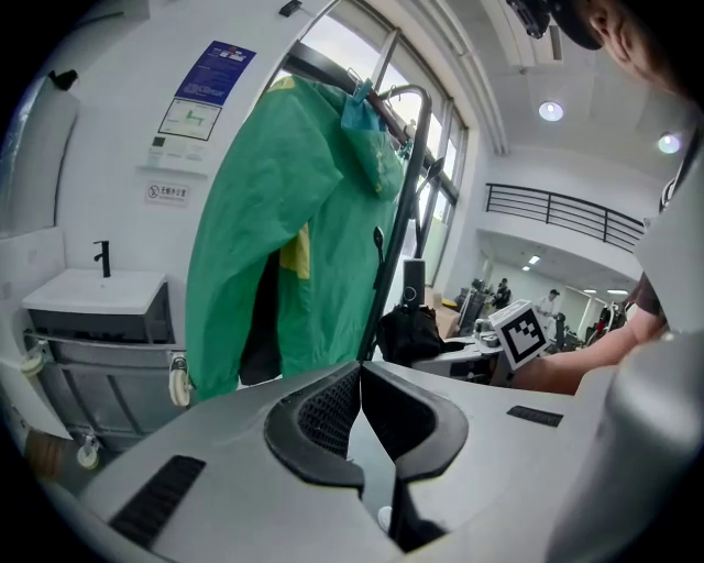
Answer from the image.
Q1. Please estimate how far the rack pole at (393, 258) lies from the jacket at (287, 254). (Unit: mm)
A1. 176 millimetres.

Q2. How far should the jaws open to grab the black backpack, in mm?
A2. 96 millimetres.

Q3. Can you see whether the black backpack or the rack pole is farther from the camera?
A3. The rack pole.

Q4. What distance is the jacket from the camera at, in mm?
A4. 251 millimetres.

